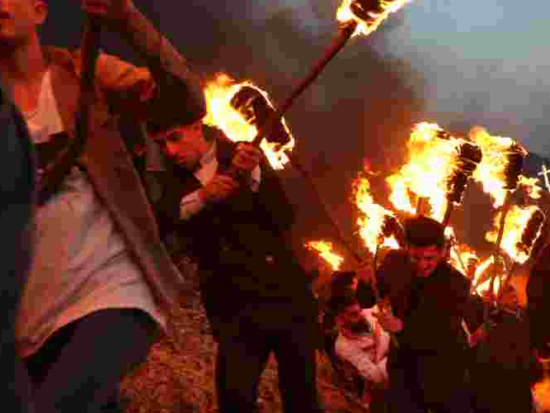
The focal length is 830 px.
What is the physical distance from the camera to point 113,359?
2252 millimetres

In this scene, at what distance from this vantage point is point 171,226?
3648 mm

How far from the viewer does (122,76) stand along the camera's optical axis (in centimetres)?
272

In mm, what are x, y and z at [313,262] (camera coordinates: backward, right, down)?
(-25646, 1194, 1713)

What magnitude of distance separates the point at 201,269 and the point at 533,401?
6.22 metres

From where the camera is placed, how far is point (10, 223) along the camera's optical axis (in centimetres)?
154

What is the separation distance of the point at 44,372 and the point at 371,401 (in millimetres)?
5196

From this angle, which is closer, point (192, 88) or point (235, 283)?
point (192, 88)

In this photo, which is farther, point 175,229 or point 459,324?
point 459,324

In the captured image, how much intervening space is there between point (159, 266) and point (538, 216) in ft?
27.1

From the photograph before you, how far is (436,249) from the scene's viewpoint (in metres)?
5.73

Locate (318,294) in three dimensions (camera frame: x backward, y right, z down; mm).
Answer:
(-13113, 689, 1383)

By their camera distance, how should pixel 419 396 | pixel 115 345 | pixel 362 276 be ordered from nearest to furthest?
pixel 115 345 < pixel 419 396 < pixel 362 276

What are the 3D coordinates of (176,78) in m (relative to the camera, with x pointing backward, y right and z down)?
(-2.67, -0.31, -0.41)

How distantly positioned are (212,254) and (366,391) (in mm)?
3983

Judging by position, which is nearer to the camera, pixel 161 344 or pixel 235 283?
pixel 235 283

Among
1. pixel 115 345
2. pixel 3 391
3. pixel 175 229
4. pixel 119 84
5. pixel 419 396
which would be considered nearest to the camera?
pixel 3 391

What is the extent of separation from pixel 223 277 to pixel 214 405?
157cm

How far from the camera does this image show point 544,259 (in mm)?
5770

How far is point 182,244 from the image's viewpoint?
425 centimetres

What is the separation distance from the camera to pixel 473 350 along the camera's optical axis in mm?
7497

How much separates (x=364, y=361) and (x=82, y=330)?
17.9ft

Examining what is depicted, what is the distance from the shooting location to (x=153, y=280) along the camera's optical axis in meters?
2.39
